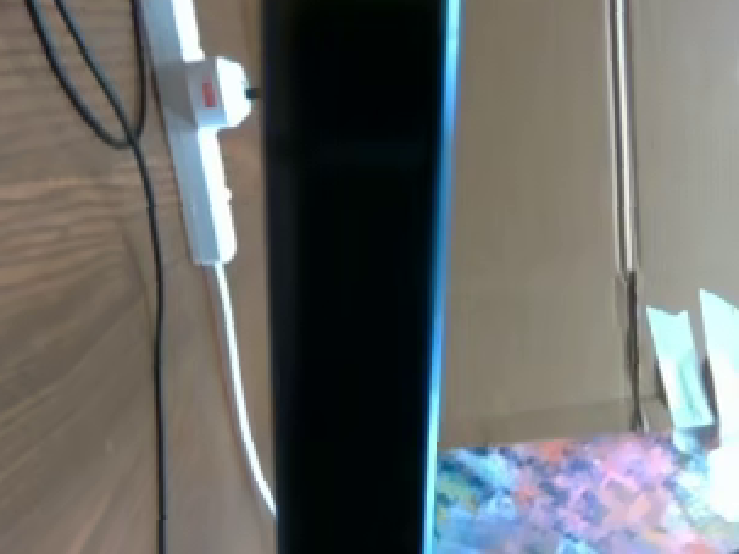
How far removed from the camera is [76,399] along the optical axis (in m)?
0.380

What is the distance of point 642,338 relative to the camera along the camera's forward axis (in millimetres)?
1024

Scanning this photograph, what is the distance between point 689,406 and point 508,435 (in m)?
0.240

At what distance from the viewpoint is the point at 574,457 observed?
1.073 meters

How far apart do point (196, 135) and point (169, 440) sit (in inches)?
8.91

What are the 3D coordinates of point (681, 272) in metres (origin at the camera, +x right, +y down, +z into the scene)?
(0.392, -0.005, 1.003)

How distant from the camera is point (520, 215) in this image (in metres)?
0.993

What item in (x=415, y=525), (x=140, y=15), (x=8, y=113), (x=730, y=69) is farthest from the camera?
(x=730, y=69)

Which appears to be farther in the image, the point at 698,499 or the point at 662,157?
the point at 698,499

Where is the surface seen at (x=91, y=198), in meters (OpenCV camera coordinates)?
(-0.151, -0.042, 0.432)

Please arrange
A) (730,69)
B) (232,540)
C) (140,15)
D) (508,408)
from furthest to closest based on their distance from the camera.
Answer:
(508,408) → (730,69) → (232,540) → (140,15)

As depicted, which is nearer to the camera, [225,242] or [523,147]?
[225,242]

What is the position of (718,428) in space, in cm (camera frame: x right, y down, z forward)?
(46.7, 20.3, 105.2)

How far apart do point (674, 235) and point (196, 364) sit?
2.168 ft

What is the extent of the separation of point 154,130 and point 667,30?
65.0cm

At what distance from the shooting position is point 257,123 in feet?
3.182

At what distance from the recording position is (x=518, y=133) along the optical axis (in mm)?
971

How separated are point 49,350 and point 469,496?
2.745 feet

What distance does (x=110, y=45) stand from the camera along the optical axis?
0.499 metres

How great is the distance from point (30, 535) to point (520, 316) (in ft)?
2.569

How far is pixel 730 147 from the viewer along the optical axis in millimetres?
968

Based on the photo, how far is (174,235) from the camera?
0.571 m

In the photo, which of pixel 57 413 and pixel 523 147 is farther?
pixel 523 147
